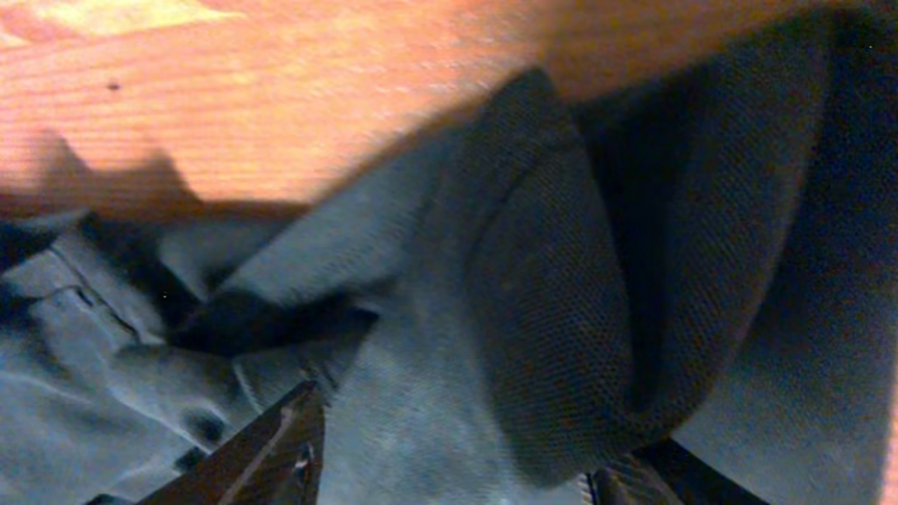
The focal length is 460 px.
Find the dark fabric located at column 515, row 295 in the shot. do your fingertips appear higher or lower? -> Lower.
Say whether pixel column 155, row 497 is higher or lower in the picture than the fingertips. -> Lower.
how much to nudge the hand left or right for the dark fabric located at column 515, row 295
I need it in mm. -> 13 mm right.
